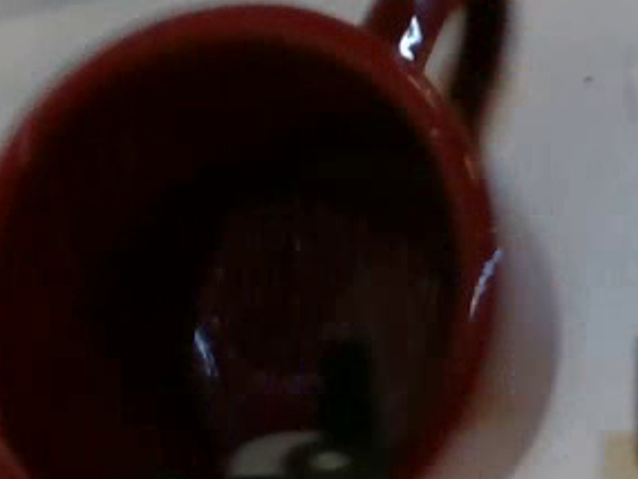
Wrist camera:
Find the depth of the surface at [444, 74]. 30.9 centimeters
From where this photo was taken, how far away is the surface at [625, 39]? 30.0 centimeters
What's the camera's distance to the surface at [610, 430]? 29.1 centimeters
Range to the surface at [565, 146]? 30.1 centimeters
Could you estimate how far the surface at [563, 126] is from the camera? 30.1 centimeters
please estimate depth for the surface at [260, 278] 27.8 centimeters
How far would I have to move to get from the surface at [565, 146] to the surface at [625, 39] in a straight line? 2.7 centimeters
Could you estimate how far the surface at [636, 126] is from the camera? 29.7 centimeters
